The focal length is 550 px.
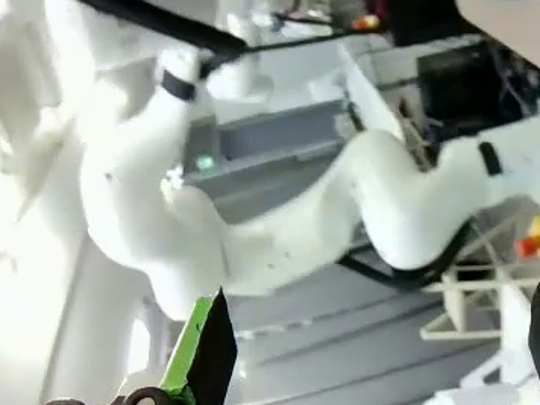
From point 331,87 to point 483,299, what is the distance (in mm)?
1408

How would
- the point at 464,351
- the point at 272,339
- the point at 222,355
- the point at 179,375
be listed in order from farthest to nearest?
the point at 272,339, the point at 464,351, the point at 222,355, the point at 179,375

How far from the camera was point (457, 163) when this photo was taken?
0.780 m

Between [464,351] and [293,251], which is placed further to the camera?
[464,351]

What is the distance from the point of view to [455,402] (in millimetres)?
944

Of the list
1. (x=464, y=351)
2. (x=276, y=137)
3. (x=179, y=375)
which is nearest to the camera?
(x=179, y=375)

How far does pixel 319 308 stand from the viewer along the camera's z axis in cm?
408.7

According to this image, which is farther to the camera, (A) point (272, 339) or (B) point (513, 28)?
(A) point (272, 339)

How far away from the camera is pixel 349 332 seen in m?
3.928

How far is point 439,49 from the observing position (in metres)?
2.917

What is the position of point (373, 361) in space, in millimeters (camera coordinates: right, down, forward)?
(702, 1120, 3739)

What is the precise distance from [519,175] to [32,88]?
2947 mm

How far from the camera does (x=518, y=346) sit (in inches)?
43.33

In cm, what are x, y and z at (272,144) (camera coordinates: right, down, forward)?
(1.9, -58.4, 566.1)

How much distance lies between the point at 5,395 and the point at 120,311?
5.023 ft

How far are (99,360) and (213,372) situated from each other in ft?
10.673

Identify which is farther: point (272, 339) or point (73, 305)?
point (272, 339)

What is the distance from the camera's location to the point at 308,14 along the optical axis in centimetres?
205.3

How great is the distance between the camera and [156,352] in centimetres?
384.4

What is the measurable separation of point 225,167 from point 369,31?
397.4cm

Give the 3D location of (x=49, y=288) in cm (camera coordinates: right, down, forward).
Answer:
(-114.7, 45.8, 272.3)

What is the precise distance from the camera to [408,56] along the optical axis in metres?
2.996

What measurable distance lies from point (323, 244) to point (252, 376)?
3.340 m
